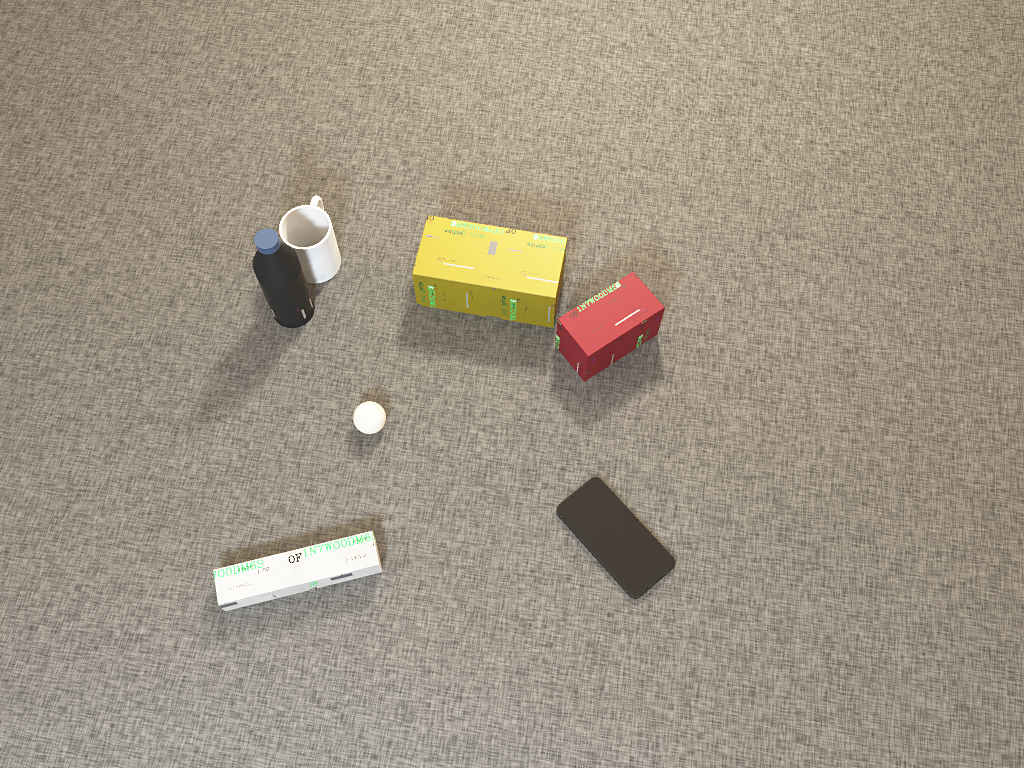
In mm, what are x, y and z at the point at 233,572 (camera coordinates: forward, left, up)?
(1290, 340, -230)

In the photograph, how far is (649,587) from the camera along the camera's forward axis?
4.313 feet

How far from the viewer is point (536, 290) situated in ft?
4.591

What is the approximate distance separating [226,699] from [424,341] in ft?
1.733

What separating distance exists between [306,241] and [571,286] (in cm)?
38.6

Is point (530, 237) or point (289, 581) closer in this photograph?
point (289, 581)

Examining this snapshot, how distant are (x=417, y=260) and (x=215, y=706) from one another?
0.616 metres

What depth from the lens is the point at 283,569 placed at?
4.239 ft

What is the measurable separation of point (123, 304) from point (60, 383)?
13.9 centimetres

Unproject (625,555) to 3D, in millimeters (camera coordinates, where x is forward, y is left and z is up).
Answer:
(1331, -143, -216)

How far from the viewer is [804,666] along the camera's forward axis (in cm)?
128.3

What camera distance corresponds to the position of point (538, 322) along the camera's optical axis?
146.7 cm

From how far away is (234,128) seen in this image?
1614mm

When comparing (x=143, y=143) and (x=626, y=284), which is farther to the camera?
(x=143, y=143)

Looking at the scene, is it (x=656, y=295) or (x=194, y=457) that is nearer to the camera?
(x=194, y=457)

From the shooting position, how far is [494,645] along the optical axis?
129.2 centimetres

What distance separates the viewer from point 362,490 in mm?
1374

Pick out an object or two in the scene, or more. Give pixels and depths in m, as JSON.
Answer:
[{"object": "mug", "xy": [308, 233], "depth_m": 1.505}]
